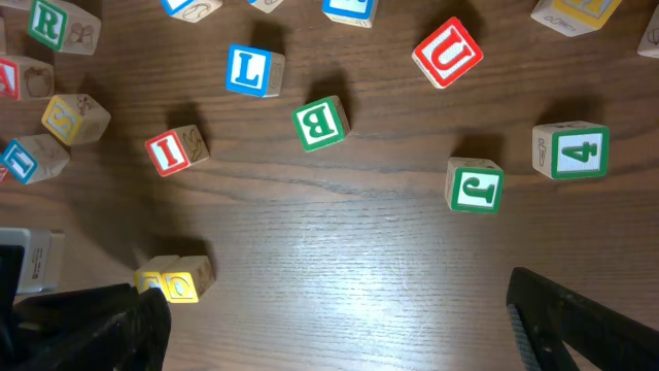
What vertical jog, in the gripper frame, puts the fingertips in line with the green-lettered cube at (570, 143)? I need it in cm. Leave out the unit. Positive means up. 1.1
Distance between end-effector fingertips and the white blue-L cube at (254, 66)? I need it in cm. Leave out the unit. 17.7
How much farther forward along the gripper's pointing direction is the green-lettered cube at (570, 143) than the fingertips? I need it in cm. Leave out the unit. 11.9
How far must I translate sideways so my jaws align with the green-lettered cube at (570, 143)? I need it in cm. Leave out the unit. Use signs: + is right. 14.5
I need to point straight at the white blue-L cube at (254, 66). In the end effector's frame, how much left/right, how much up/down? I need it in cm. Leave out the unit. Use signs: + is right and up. [-4.9, 5.0]
